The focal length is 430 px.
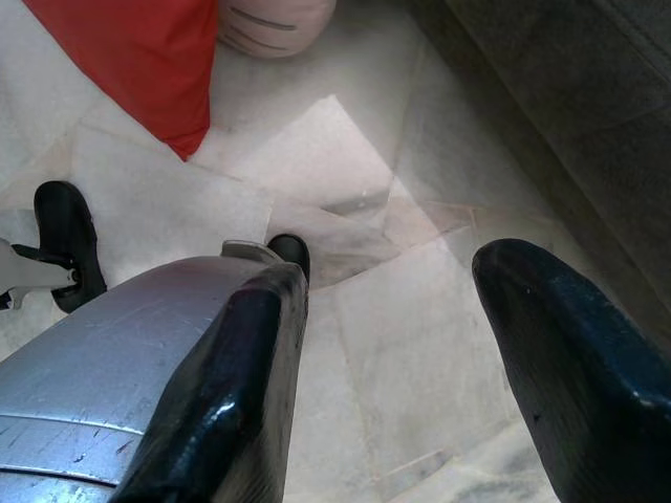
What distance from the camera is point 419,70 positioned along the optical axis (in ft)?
2.00

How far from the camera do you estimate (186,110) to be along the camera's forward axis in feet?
1.74

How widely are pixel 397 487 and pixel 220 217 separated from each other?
524 mm

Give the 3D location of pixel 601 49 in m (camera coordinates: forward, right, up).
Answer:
(0.266, 0.168, 0.127)

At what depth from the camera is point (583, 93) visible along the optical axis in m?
0.29

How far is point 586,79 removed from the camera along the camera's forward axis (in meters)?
0.28

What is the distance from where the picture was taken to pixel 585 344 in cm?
6.0

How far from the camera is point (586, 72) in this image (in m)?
0.28

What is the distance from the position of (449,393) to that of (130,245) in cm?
53.7

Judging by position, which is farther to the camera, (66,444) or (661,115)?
(661,115)

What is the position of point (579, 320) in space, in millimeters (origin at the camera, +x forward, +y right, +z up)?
(64, 37, -11)

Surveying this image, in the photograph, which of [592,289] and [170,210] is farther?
[170,210]

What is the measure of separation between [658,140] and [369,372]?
1.617ft

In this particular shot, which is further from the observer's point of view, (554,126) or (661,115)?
(554,126)

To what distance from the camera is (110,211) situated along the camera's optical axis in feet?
1.97

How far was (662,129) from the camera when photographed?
27.2 cm

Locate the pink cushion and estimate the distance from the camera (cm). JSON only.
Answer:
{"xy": [274, 16], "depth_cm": 44.7}

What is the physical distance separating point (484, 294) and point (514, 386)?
2.1 centimetres
